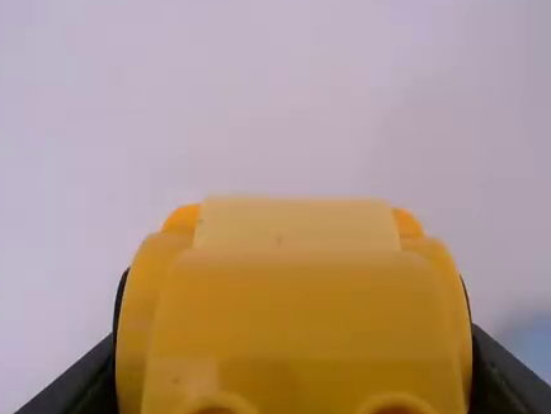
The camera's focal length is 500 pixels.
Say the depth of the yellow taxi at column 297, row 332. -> It's roughly 6.7 centimeters from the lens.
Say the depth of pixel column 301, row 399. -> It's roughly 6.4 centimeters from the lens.
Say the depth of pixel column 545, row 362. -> It's roughly 24.2 centimeters from the lens.
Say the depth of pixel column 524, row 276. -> It's roughly 25.4 centimeters from the lens.
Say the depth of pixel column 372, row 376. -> It's roughly 6.6 centimeters from the lens.
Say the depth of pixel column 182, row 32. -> It's roughly 24.6 centimeters from the lens.
